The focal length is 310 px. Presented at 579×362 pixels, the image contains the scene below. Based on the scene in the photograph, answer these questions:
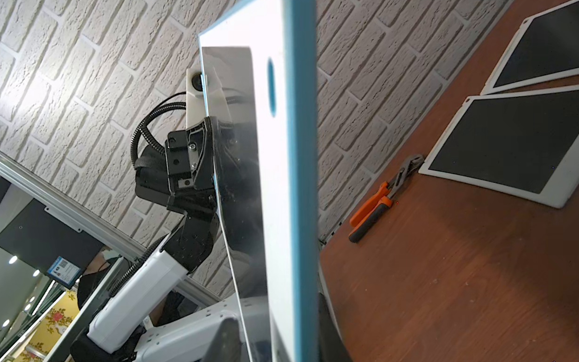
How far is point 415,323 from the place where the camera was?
0.41m

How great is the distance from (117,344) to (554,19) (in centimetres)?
81.2

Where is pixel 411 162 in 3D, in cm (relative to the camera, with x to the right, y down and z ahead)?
(22.7, -3.5, 59.8)

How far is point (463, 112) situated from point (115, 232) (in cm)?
82.3

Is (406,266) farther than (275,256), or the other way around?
(406,266)

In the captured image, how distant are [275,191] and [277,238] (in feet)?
0.04

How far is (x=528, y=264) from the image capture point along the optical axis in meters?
0.33

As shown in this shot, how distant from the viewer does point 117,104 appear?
0.72 m

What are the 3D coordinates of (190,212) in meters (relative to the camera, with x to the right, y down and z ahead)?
(-0.127, 0.036, 0.403)

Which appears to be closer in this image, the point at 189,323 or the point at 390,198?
the point at 189,323

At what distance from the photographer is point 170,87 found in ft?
2.34

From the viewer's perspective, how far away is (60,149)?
740mm

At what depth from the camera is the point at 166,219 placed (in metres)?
0.80

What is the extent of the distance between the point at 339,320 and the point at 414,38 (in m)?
0.59

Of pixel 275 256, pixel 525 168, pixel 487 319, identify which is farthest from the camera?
pixel 525 168

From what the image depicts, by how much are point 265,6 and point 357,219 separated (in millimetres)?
610

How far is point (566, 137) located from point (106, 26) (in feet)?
2.71

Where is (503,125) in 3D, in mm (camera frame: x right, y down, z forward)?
(304, -75, 455)

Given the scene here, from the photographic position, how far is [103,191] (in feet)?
2.55

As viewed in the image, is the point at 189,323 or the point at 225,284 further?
the point at 225,284

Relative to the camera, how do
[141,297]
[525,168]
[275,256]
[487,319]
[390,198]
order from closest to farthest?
[275,256]
[487,319]
[525,168]
[141,297]
[390,198]

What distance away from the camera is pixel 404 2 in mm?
688

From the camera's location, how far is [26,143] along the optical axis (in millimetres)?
731
